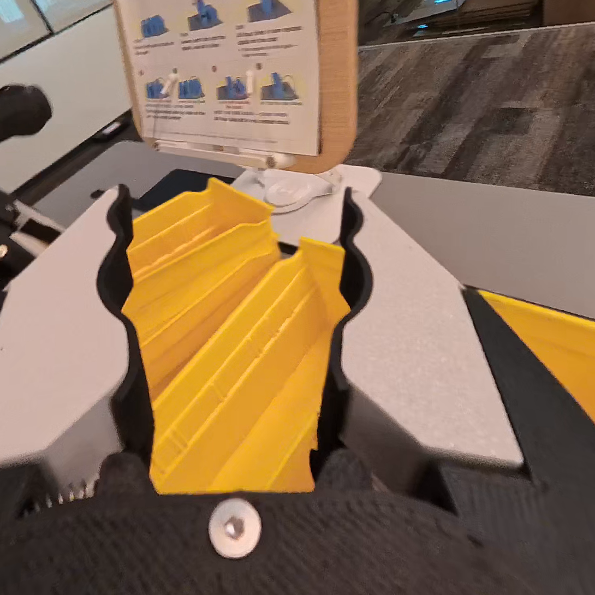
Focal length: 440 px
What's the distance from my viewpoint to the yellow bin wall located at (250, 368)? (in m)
about 0.38 m
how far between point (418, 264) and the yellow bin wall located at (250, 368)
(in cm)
about 29 cm
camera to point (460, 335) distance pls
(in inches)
about 3 in
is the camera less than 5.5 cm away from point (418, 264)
nope
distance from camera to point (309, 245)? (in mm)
about 387 mm
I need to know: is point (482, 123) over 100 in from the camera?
nope
